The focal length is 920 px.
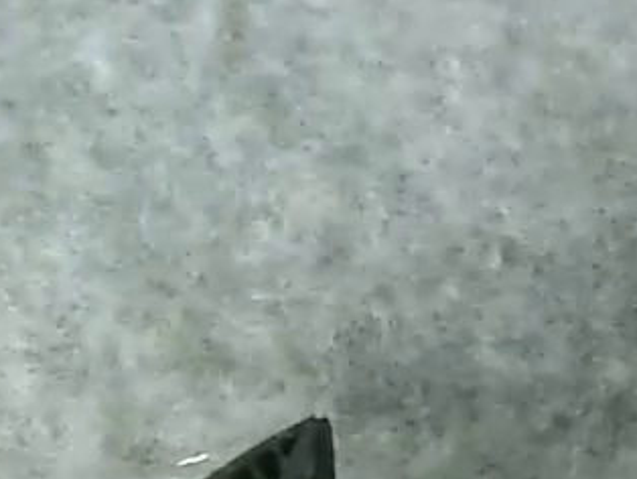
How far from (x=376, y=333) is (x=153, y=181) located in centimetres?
4.2

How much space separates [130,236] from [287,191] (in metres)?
0.025

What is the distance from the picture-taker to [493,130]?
141 millimetres

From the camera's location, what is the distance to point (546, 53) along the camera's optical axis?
0.142 m

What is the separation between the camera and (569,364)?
0.133 metres

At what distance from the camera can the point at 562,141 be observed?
0.139 meters

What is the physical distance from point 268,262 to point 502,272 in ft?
0.117

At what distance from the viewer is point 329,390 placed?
0.449 feet

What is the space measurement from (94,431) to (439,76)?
75mm

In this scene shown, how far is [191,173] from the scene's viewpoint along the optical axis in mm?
145

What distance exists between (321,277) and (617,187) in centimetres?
4.7

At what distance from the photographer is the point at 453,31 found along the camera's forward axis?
14.4 centimetres

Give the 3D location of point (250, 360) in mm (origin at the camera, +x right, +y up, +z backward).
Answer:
(-10, -18, -139)

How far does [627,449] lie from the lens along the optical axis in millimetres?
130

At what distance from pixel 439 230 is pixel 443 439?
0.031 m

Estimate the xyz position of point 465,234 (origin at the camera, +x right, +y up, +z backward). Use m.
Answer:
(0.022, 0.001, -0.138)

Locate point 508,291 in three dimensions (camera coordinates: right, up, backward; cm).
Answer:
(2.8, -0.8, -13.6)

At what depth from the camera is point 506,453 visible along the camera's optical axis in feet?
0.433
